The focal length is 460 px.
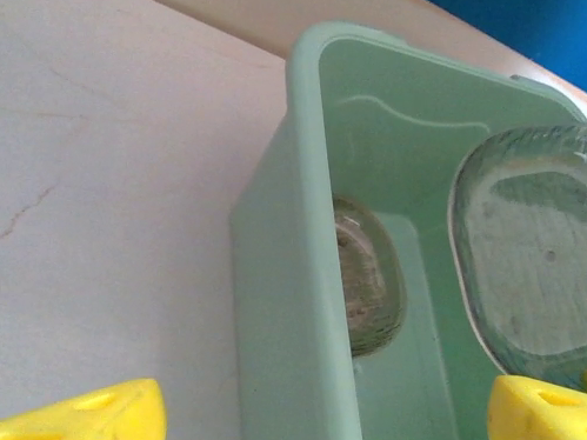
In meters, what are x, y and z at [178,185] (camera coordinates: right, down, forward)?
(-0.095, -0.029, 0.390)

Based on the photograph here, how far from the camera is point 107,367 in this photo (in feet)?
1.038

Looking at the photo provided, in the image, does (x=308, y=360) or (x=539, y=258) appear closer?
(x=308, y=360)

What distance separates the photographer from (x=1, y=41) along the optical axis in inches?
14.79

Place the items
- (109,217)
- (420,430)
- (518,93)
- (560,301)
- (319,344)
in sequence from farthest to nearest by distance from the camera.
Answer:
(420,430) > (109,217) > (518,93) > (560,301) > (319,344)

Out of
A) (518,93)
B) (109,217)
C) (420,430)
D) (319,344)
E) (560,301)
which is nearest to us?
(319,344)

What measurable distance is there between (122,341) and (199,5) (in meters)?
0.327

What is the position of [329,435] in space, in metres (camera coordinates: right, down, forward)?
(0.014, 0.080, 0.170)

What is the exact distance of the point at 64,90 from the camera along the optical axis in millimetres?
381

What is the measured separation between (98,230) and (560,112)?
35.6cm

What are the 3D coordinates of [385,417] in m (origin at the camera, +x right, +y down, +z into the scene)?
(0.078, 0.167, 0.384)

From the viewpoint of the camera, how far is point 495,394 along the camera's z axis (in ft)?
0.288

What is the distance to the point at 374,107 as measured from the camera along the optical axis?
315mm

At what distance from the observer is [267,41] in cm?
49.0

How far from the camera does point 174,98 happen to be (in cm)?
42.3

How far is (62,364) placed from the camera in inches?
12.08

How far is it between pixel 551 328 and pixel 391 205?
23.8cm

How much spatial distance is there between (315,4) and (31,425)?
0.446m

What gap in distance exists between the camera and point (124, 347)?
1.068 ft

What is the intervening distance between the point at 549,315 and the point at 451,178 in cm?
20.2

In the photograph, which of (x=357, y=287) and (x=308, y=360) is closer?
(x=308, y=360)

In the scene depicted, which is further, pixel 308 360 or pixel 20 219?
pixel 20 219
